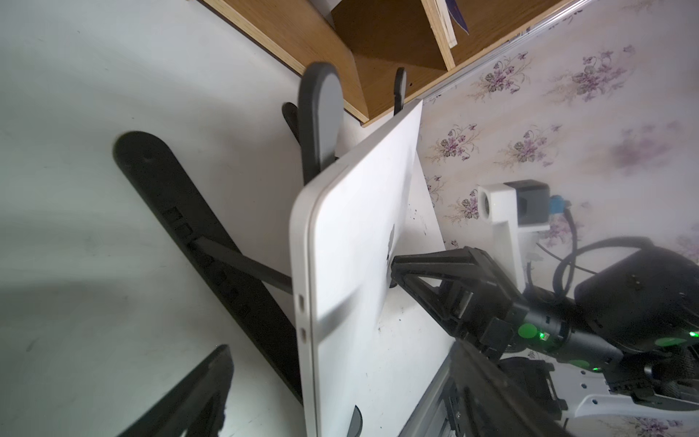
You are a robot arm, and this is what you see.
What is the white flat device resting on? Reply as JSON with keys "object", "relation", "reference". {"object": "white flat device", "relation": "on", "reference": "black stand"}
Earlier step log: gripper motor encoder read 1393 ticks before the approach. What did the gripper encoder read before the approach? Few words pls 1393 ticks
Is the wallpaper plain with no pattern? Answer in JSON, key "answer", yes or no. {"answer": "no"}
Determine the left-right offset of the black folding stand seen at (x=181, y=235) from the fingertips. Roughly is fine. 101 mm to the left
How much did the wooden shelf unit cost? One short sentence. The photo doesn't show what the wooden shelf unit cost.
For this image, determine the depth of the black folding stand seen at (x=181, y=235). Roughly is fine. 150 mm
